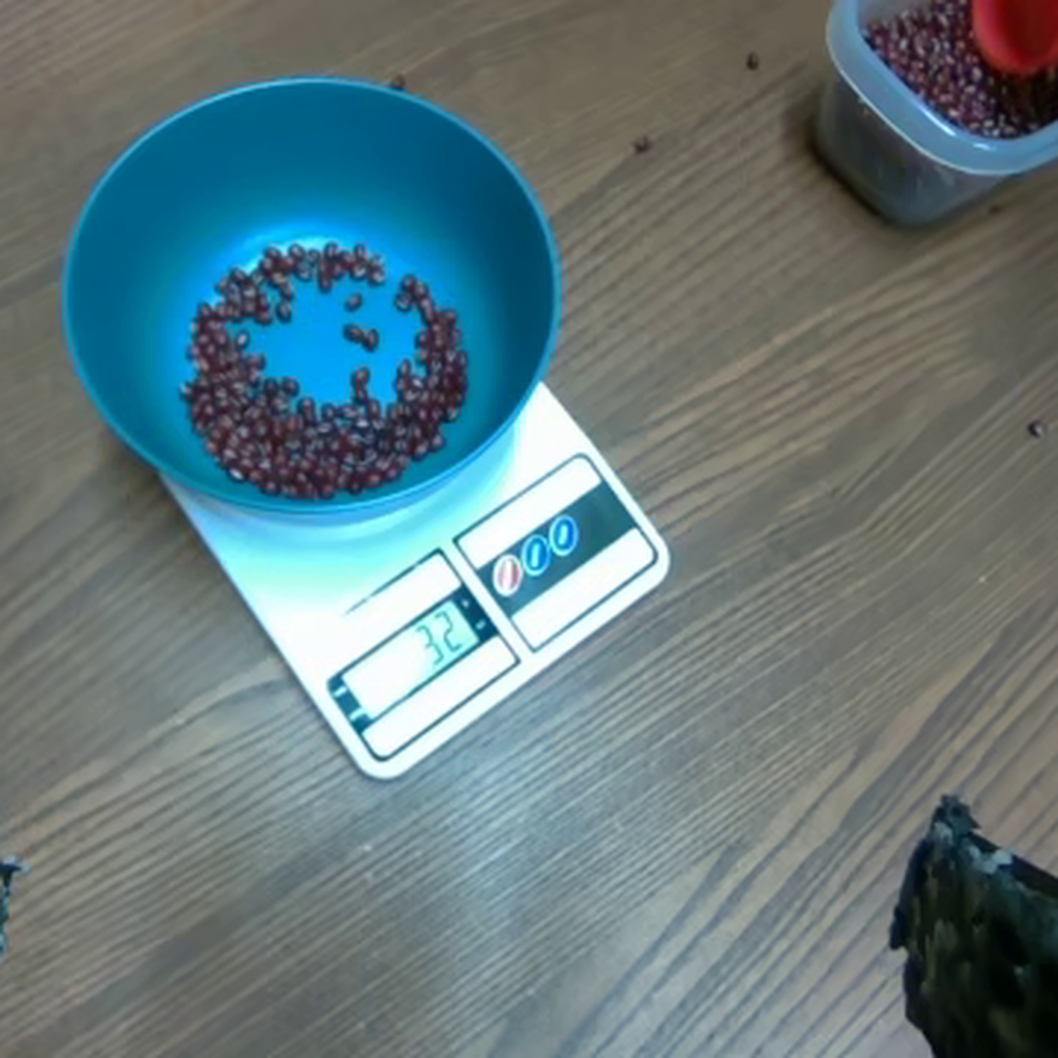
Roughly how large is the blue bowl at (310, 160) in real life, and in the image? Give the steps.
Real size ≈ 16.7 cm
Opposite edges: (63, 296), (559, 296)
Apparent size = 559 − 63 = 496 px
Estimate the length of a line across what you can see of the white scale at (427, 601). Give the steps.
Real size ≈ 15.1 cm
Opposite edges: (274, 638), (580, 430)
Apparent size = √((580 − 274)² + (638 − 430)²) = 370 px
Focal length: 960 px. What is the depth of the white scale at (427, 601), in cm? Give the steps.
Distance from the camera = focal length × real size / apparent size = 960 × 15.1 / 370 = 39.2 cm
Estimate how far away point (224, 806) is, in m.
0.365
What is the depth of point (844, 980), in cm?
36.1
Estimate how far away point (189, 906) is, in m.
0.353
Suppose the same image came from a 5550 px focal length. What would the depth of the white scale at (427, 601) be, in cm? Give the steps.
Distance from the camera = focal length × real size / apparent size = 5550 × 15.1 / 370 = 226.5 cm
